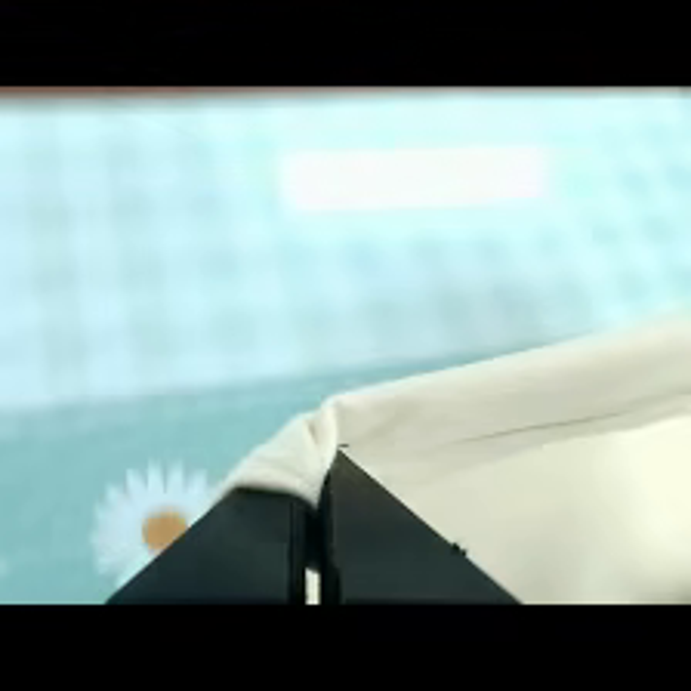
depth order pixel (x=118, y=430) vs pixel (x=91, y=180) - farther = pixel (x=91, y=180)
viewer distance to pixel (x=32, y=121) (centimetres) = 77.0
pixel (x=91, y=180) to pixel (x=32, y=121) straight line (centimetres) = 9.4
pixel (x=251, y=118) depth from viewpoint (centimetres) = 83.7
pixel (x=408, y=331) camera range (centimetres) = 75.7
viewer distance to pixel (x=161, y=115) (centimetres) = 81.1
